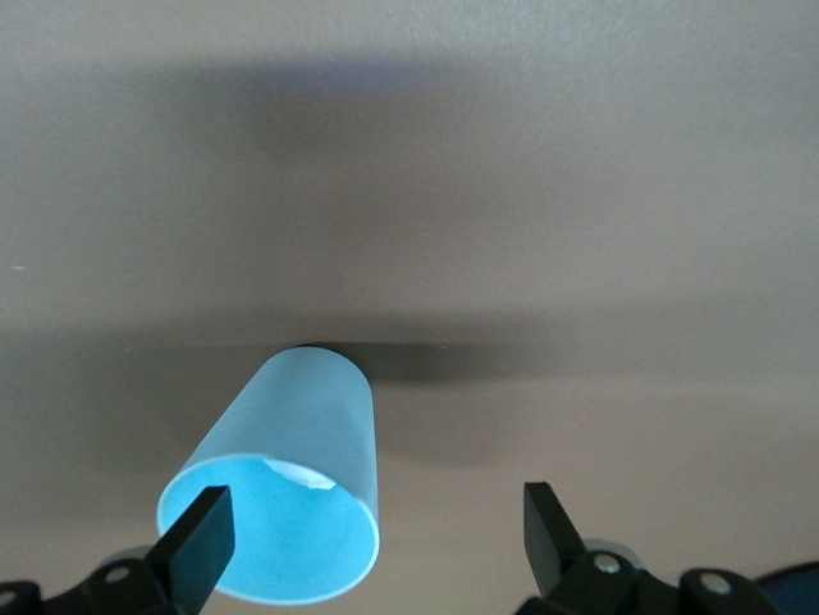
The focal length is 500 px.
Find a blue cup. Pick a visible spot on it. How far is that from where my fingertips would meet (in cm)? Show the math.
Where the fingertips would meet: at (379, 489), depth ≈ 16.4 cm
Blue cup: at (291, 447), depth ≈ 15.8 cm
Ahead = object depth - fingertip depth = 15.8 - 16.4 = -0.6 cm
Right of the fingertips ≈ -2.8 cm
Down from the fingertips ≈ -1.6 cm
Straight-line distance = √(ahead² + right² + down²) = √((-0.6)² + (-2.8)² + (-1.6)²) = 3.3 cm
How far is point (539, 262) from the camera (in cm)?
20.8
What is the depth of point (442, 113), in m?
0.183
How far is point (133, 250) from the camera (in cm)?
21.2
